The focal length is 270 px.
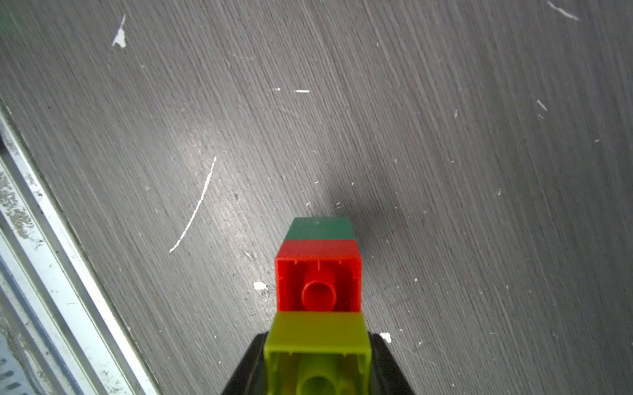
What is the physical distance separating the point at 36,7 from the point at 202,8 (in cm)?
11.4

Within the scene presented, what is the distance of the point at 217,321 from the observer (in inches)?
8.46

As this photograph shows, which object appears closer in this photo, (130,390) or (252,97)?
(252,97)

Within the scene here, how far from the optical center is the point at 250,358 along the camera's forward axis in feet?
0.250

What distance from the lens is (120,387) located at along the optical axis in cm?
22.9

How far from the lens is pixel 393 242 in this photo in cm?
19.6

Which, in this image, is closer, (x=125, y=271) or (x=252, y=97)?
(x=252, y=97)

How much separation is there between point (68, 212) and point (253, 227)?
14.1cm

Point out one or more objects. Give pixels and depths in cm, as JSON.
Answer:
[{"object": "lime square brick", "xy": [317, 371], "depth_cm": 8.1}]

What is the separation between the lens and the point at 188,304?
0.701 feet

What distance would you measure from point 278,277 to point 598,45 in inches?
9.52

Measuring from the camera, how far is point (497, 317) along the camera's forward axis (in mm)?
200

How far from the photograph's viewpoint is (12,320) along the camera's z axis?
0.221 metres

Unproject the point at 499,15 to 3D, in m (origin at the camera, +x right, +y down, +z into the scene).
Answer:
(0.119, -0.110, 0.168)

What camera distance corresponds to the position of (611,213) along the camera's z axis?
183mm

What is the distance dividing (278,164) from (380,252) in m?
0.097

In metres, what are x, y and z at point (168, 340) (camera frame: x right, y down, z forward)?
(-0.120, 0.108, 0.220)

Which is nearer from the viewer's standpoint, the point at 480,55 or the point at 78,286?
the point at 480,55
